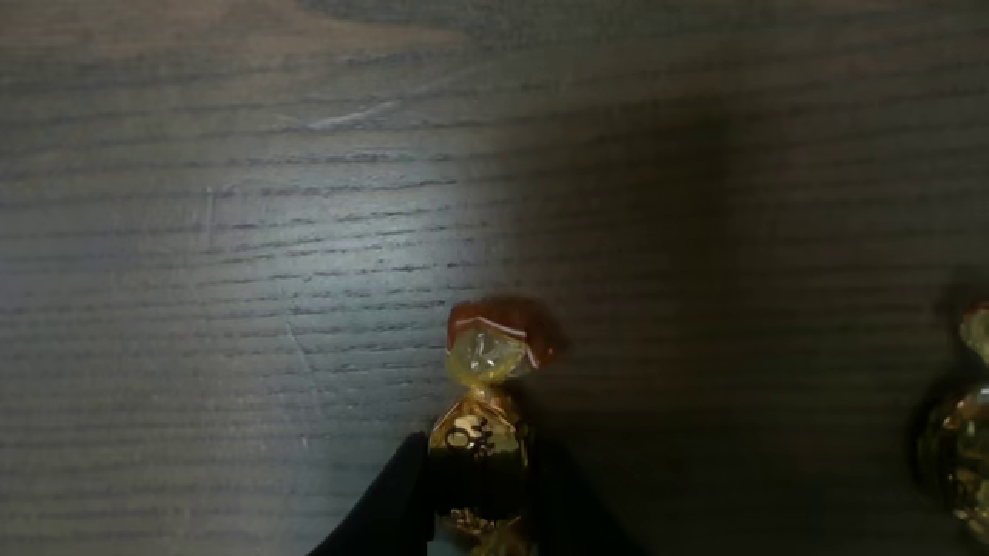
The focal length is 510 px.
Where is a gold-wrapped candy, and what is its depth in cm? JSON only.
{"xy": [499, 345], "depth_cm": 8.5}
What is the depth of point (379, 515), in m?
0.067
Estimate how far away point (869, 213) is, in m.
0.090
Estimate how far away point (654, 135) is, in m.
0.091
